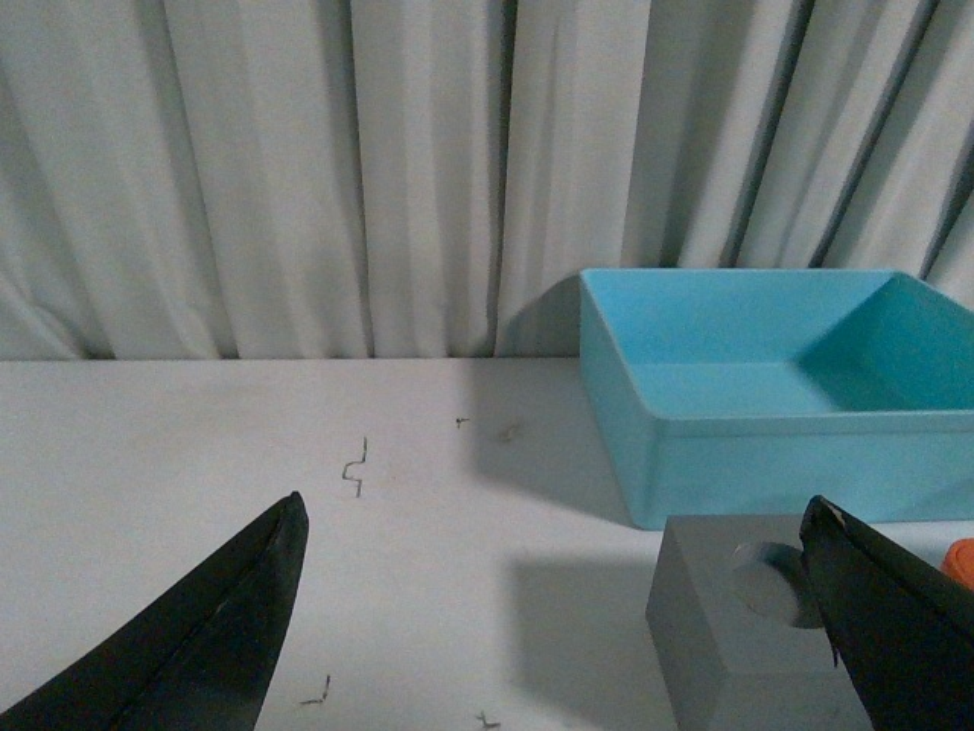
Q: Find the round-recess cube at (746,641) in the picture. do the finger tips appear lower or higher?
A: In the picture, the finger tips appear higher than the round-recess cube at (746,641).
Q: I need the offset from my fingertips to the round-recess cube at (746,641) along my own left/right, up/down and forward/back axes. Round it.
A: It needs 0.10 metres right, 0.16 metres down and 0.09 metres forward.
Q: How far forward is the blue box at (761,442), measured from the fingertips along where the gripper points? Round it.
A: Still 0.22 metres.
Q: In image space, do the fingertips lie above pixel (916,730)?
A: Yes.
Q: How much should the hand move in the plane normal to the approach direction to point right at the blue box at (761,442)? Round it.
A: The sideways and vertical offset from the gripper's axis to the blue box at (761,442) is 0.16 metres right and 0.15 metres down.
